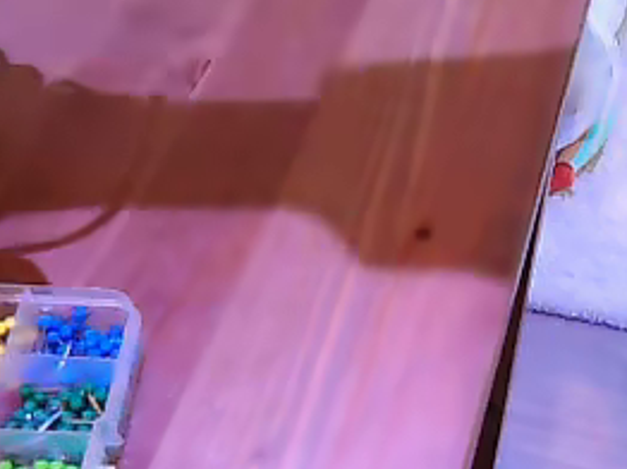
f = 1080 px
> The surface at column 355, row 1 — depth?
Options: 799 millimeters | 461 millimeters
461 millimeters
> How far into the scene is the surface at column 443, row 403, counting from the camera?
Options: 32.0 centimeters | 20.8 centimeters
32.0 centimeters
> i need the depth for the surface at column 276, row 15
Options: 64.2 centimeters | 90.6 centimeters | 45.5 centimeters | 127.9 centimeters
45.5 centimeters
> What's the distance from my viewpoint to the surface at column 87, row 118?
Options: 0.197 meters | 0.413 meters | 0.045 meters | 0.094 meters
0.413 meters
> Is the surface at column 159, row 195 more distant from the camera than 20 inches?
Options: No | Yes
No
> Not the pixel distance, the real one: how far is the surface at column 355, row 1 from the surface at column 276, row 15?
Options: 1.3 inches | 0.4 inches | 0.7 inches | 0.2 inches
1.3 inches
